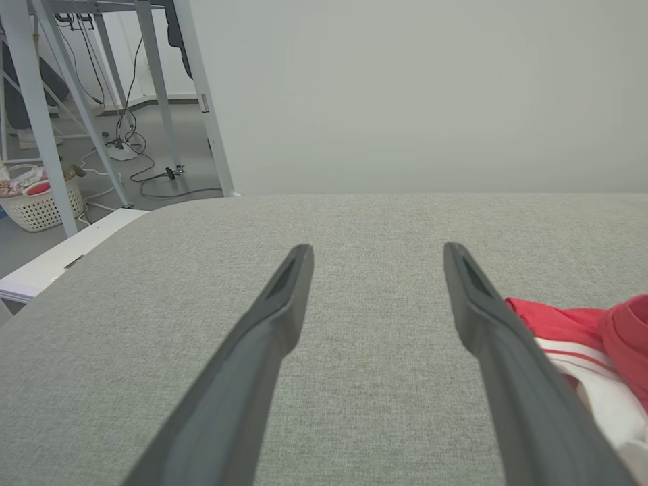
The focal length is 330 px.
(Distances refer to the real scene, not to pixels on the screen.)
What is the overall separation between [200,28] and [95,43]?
2077 millimetres

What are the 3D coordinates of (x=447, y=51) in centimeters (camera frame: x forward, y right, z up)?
(53.3, 21.4, 33.4)

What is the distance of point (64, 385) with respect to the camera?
0.25 m

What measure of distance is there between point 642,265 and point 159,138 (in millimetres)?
2352

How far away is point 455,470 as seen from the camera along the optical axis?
17.4 cm

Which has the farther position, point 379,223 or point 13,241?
point 13,241

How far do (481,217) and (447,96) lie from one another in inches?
12.41

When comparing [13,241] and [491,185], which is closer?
[491,185]

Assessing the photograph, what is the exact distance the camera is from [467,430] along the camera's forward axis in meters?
0.19

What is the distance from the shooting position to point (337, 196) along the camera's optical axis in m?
0.48

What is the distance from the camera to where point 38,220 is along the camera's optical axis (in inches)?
50.41

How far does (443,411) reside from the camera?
19.9 centimetres

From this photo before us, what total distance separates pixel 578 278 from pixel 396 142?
452 millimetres

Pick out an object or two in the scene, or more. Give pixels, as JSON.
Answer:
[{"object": "white woven basket", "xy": [44, 198]}]

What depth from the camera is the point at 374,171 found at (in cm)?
69.0

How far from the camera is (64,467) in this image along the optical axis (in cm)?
20.7

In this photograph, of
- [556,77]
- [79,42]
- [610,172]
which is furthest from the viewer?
[79,42]

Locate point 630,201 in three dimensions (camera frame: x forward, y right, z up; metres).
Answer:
(0.391, 0.418, 0.056)
